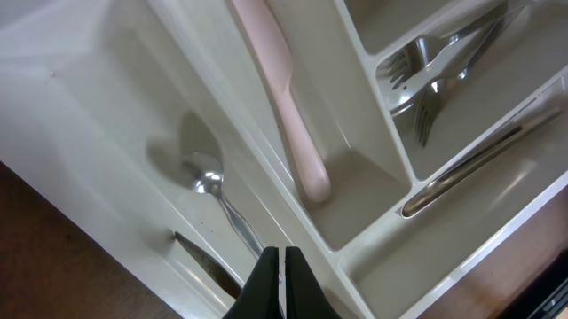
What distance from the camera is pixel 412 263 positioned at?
0.888 feet

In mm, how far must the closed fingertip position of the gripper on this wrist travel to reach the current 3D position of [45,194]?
116

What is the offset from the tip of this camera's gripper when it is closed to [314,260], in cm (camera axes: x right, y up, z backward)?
(2.4, -4.5, -13.0)

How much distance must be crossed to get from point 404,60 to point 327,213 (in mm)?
135

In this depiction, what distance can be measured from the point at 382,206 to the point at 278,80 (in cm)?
11.8

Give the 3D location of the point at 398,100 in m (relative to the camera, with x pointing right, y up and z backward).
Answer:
(0.093, 0.049, -0.237)

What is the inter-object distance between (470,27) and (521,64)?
0.06m

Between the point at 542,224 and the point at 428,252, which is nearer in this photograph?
the point at 428,252

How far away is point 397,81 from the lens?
230mm

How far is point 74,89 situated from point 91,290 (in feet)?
0.45

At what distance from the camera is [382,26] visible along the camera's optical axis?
19.0 cm

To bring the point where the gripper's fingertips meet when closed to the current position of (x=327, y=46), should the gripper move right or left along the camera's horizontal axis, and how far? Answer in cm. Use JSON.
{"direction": "right", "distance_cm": 2.7}

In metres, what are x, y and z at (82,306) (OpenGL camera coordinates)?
(-0.140, -0.101, -0.198)

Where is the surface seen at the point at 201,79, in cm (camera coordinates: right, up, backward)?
(-5.2, 5.1, -18.1)

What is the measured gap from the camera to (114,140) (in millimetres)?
176

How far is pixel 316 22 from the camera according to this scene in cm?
16.6

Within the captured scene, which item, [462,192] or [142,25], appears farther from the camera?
[462,192]

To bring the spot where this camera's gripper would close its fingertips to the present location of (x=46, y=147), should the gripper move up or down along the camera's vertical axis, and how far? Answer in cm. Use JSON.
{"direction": "up", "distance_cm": 4.0}

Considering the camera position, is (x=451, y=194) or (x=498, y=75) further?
(x=451, y=194)

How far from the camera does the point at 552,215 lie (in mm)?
373

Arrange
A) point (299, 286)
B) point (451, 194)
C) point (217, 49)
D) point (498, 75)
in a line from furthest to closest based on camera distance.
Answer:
point (451, 194) → point (498, 75) → point (217, 49) → point (299, 286)

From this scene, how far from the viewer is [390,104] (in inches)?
9.29

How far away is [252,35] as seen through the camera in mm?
181

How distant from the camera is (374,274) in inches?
10.98

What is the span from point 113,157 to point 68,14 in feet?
0.27

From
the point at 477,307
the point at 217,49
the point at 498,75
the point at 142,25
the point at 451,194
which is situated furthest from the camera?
the point at 477,307

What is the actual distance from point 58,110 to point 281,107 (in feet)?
0.43
